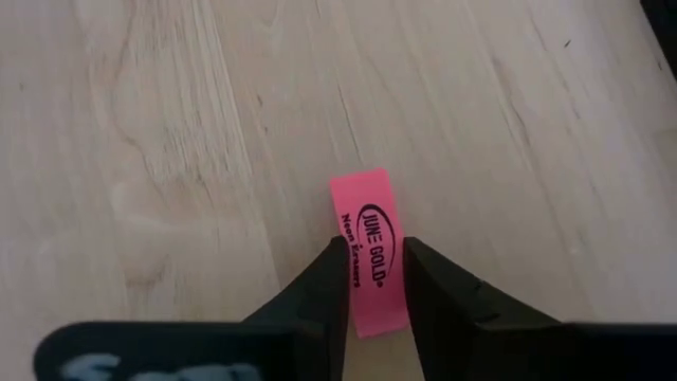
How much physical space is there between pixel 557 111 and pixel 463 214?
0.05 meters

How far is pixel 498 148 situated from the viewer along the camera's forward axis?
115 mm

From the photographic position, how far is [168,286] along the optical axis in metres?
0.11

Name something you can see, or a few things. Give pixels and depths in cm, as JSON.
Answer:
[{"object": "pink eraser", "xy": [369, 246], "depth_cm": 10.3}]

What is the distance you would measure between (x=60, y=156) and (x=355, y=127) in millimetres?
97

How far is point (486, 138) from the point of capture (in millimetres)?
115

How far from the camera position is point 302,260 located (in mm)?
108

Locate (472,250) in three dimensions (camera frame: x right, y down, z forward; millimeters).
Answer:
(42, 19, 110)

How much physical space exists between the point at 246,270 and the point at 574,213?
0.11 metres

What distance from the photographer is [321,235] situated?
10.9cm

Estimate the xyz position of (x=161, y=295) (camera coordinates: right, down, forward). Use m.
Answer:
(-0.055, 0.032, 0.105)

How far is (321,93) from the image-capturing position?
116 millimetres

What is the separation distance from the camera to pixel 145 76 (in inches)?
4.56

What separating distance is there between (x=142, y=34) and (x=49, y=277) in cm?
8.5

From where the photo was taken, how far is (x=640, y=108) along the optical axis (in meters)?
0.12
